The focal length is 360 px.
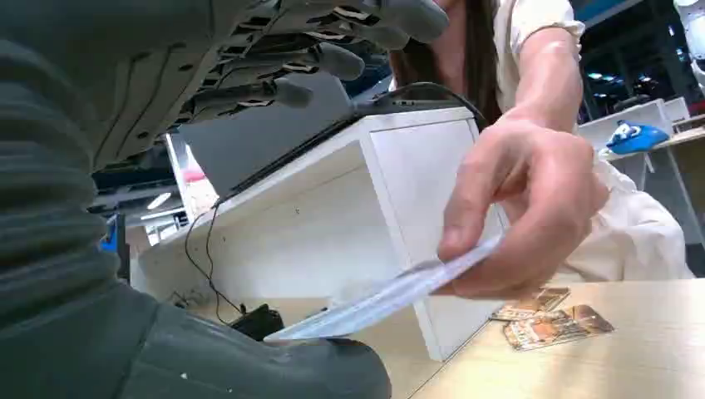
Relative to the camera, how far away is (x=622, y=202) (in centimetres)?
58.9

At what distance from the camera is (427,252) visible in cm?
34.8

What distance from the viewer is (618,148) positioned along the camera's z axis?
1695 mm
